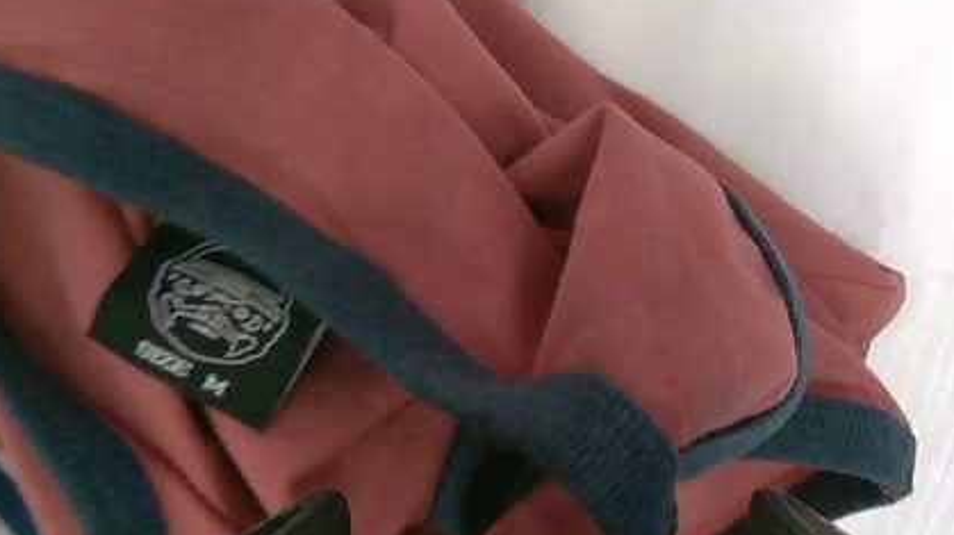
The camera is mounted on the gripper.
How much is the width of the black size label at pixel x=192, y=315?
2.6 cm

What does the black size label at pixel x=192, y=315 measure lengthwise?
3.8 cm

Tell me the distance from the viewpoint to the black size label at pixel x=192, y=315.
17.0 cm

